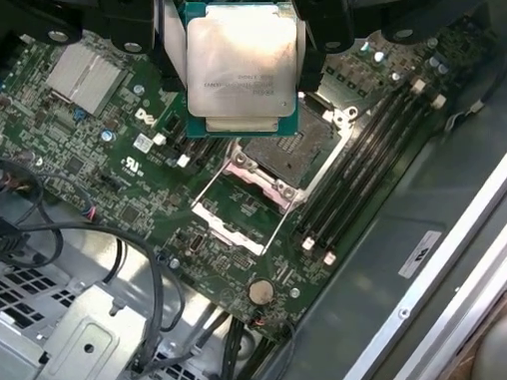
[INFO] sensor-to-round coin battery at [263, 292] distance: 0.32 metres
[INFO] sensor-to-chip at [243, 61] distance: 0.15 metres
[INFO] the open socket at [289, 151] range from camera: 0.31 metres
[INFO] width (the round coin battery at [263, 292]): 0.02 metres
